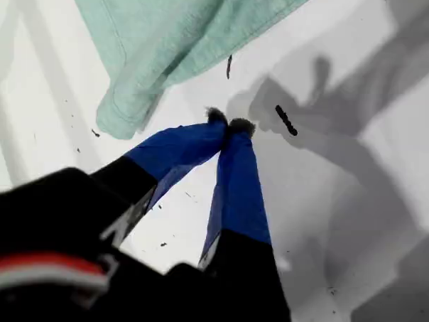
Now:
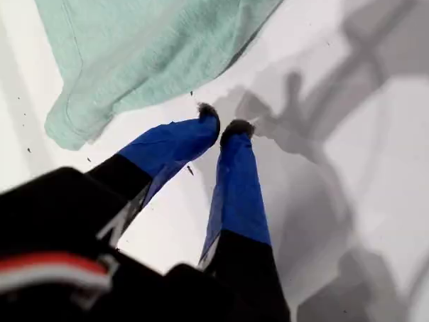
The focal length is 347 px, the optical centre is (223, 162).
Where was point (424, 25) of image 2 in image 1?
out of view
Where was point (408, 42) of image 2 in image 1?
out of view
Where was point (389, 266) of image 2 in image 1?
out of view
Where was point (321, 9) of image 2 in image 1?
out of view
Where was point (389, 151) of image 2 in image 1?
out of view
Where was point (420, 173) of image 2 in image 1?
out of view
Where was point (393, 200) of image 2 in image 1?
out of view
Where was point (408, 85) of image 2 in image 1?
out of view
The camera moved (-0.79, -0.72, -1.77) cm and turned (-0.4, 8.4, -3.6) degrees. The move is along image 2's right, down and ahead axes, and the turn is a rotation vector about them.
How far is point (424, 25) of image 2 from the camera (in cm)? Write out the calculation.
Same point in image 1: out of view, so can't triangulate
Estimated depth ≈ 14.3 cm
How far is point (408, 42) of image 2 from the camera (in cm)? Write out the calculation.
Same point in image 1: out of view, so can't triangulate
Estimated depth ≈ 14.8 cm
